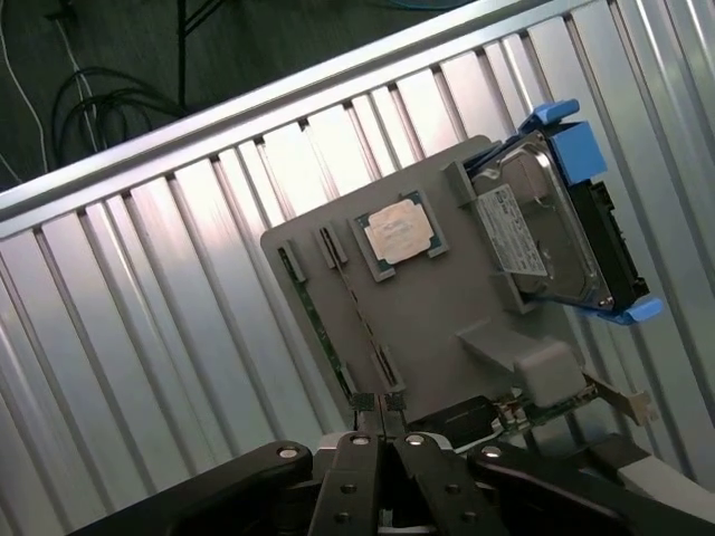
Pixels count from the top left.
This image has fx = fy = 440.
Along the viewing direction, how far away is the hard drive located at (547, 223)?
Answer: The hard drive located at (547, 223) sits about 240 mm away.
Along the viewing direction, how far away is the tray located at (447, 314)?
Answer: The tray located at (447, 314) sits about 360 mm away.
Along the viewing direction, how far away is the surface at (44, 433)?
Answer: The surface at (44, 433) sits about 369 mm away.
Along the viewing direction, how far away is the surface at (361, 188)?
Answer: The surface at (361, 188) sits about 359 mm away.
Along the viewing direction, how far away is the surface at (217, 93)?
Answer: The surface at (217, 93) sits about 1137 mm away.
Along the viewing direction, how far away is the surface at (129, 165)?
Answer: The surface at (129, 165) sits about 360 mm away.
